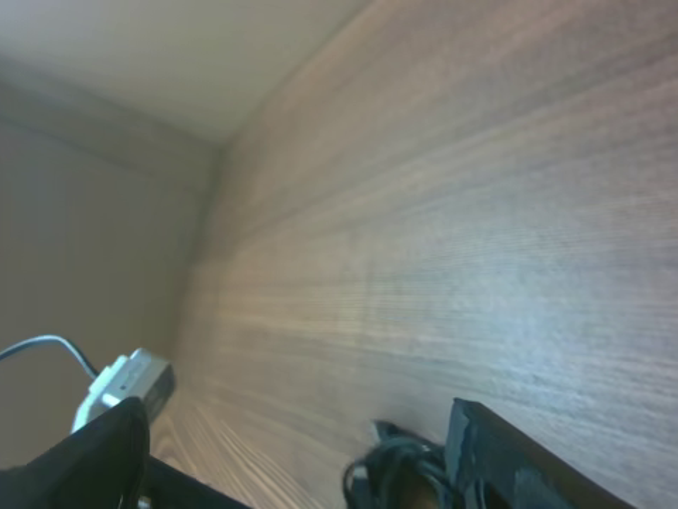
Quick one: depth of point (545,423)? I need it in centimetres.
22
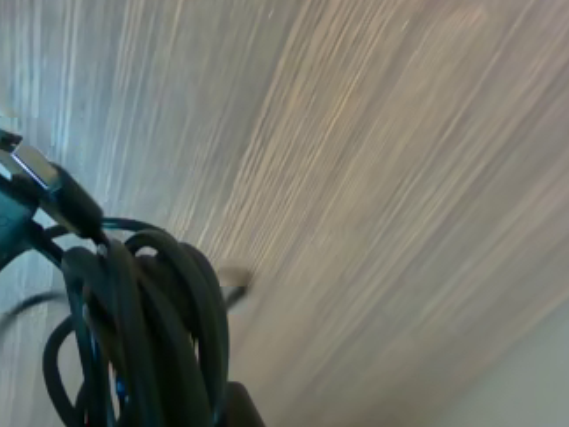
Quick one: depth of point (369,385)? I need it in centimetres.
56
